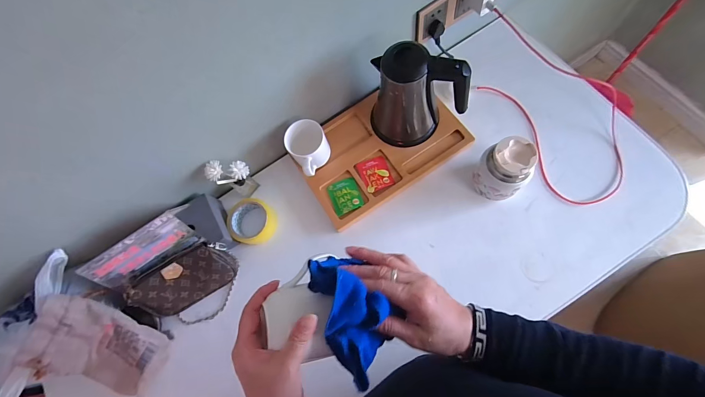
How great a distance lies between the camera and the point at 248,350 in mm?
311

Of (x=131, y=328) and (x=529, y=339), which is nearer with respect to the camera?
(x=529, y=339)

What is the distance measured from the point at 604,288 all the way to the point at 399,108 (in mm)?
1300

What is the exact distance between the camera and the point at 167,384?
0.652 meters

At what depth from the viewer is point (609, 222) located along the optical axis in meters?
0.618

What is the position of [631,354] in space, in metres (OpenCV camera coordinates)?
(0.258, 0.144, 0.290)

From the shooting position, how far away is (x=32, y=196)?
768 mm

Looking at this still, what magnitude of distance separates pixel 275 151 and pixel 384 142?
24.8 cm

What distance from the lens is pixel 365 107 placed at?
2.427ft

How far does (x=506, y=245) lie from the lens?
61.2cm

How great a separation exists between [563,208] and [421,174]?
294 millimetres

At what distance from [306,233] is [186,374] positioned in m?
0.381

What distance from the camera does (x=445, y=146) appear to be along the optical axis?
691 millimetres

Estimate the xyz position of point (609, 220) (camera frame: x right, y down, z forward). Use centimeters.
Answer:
(50.7, 4.3, 61.9)

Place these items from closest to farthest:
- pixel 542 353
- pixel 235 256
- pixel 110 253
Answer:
pixel 542 353 → pixel 110 253 → pixel 235 256

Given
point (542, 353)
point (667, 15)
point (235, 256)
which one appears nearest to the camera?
point (542, 353)

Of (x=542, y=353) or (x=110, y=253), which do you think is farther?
(x=110, y=253)

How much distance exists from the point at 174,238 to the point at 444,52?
735mm

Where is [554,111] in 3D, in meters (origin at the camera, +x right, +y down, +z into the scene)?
(0.467, -0.201, 0.726)

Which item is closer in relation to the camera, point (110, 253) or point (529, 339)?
point (529, 339)

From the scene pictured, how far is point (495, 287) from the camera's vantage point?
60.2 cm

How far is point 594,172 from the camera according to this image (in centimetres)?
64.9

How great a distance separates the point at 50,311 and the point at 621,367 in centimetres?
79.6
